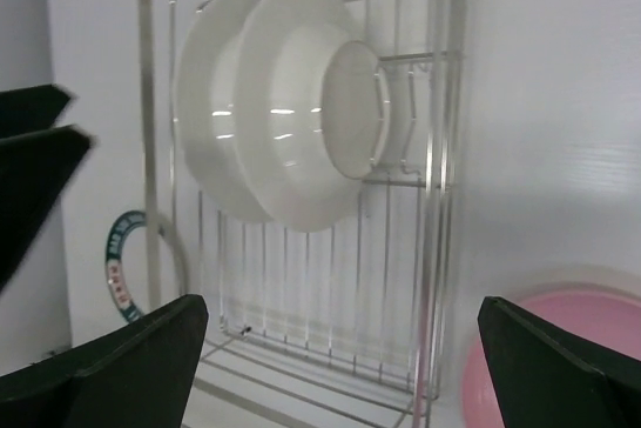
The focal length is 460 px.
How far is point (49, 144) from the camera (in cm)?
19.8
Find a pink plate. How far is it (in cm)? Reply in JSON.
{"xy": [611, 320], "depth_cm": 34.5}
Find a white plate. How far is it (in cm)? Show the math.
Location: (203, 85)
Opposite edges: (212, 3), (224, 212)
Size in the image = √((224 − 212)² + (212 − 3)²) = 209 px
Real size ≈ 14.8 cm
Distance = focal length × real size / size in the image = 460 × 14.8 / 209 = 32.6 cm
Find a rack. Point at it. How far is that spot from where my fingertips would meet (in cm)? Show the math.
Where the fingertips would meet: pixel (337, 305), depth ≈ 14.9 cm
Rack: pixel (323, 347), depth ≈ 50.5 cm
Forward = object depth − fingertip depth = 50.5 − 14.9 = 35.6 cm
Right of the fingertips ≈ -2.3 cm
Down from the fingertips ≈ 9.7 cm
Straight-line distance = √(forward² + right² + down²) = √(35.6² + (-2.3)² + 9.7²) = 37.0 cm
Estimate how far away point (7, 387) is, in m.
0.07
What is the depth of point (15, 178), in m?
0.19
